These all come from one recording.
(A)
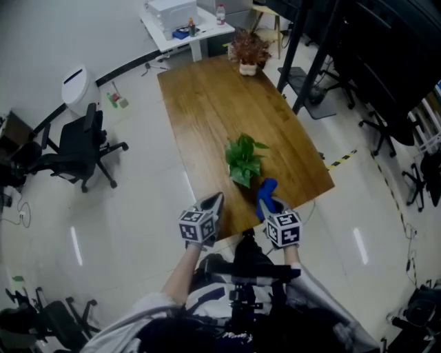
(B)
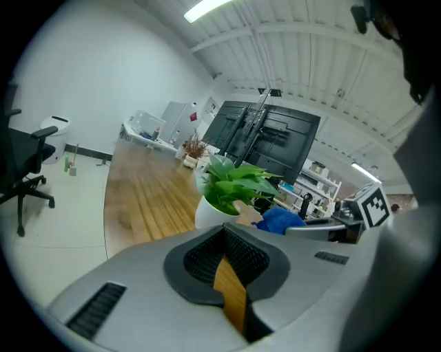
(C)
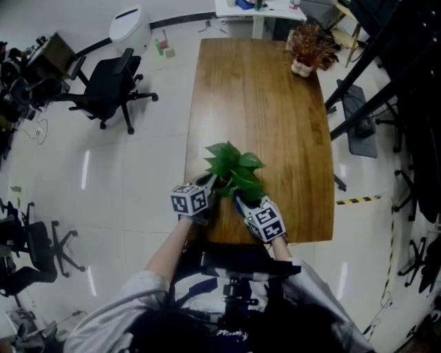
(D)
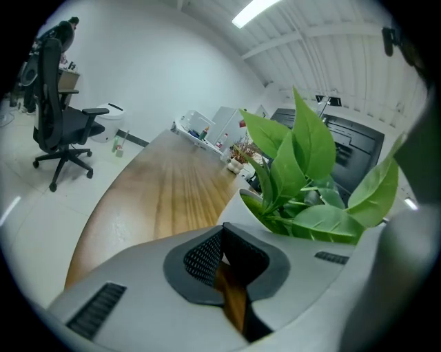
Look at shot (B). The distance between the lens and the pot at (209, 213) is 8 inches.
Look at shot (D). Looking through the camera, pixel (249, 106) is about 77 inches away.
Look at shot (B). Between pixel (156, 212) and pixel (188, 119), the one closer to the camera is pixel (156, 212).
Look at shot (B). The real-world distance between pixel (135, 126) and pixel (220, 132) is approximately 38 inches.
